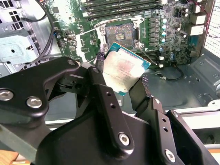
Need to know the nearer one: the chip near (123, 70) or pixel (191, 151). Pixel (191, 151).
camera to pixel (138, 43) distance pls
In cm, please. Around 30.1 cm.
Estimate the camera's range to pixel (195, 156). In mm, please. Around 81 mm.
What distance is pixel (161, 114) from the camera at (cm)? Around 9.9 cm.
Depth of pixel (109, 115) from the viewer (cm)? Around 7.0 cm.
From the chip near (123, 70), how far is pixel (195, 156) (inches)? Around 3.6 in.
